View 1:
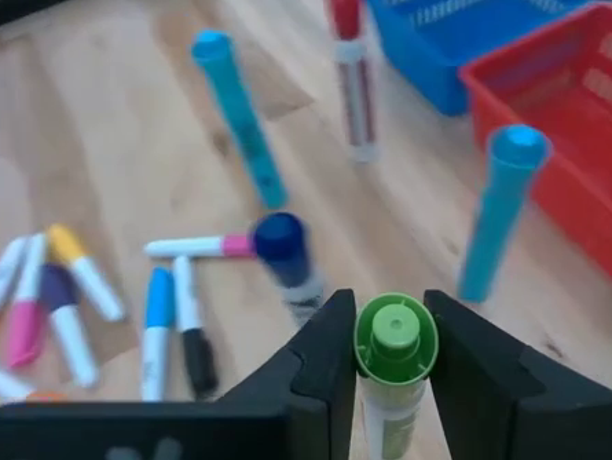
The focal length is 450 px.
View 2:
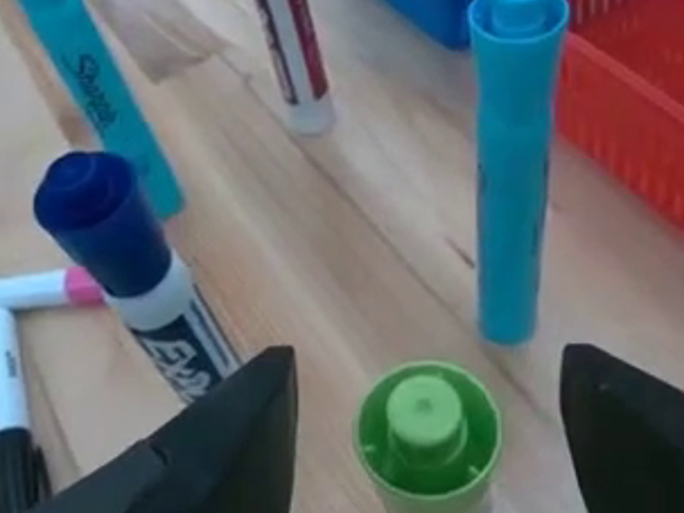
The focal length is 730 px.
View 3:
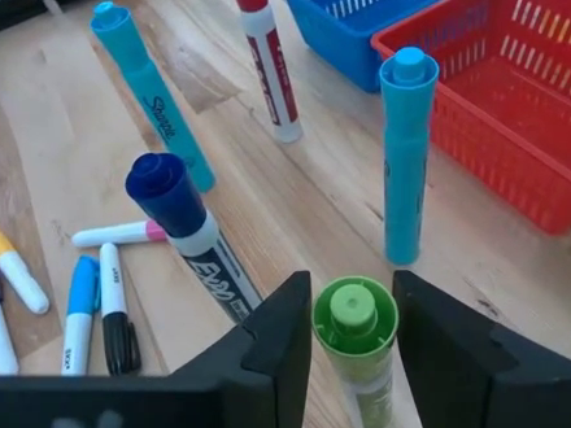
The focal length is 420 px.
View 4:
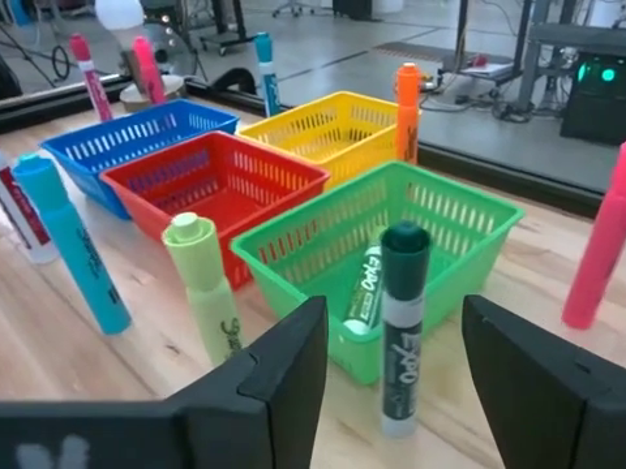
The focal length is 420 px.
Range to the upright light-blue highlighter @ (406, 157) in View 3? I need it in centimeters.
15.4 centimeters.

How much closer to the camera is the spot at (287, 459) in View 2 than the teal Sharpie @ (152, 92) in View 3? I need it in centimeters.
11.9 centimeters.

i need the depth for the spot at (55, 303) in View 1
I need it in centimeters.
27.2 centimeters.

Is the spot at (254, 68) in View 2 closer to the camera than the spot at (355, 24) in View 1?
Nope.

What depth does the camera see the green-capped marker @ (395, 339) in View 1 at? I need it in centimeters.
8.2 centimeters.

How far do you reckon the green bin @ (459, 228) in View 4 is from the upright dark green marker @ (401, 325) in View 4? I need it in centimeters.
15.8 centimeters.

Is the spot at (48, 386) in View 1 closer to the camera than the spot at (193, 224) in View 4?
Nope.

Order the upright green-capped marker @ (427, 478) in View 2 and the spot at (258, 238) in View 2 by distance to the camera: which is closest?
The upright green-capped marker @ (427, 478) in View 2.

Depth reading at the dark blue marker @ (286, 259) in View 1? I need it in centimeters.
13.8 centimeters.

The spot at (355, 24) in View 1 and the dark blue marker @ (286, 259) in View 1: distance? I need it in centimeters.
13.8 centimeters.

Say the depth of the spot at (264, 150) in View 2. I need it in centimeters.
28.8 centimeters.

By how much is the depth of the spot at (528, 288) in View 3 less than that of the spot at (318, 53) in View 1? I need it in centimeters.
17.0 centimeters.

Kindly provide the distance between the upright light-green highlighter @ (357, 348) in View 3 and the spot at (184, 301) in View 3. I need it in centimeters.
16.2 centimeters.

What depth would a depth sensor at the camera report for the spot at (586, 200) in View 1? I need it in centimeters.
20.2 centimeters.

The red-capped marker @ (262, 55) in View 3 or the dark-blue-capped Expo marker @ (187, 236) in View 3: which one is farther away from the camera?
The red-capped marker.

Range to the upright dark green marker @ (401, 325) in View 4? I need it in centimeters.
16.0 centimeters.

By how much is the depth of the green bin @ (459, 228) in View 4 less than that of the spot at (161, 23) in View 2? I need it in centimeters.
5.4 centimeters.

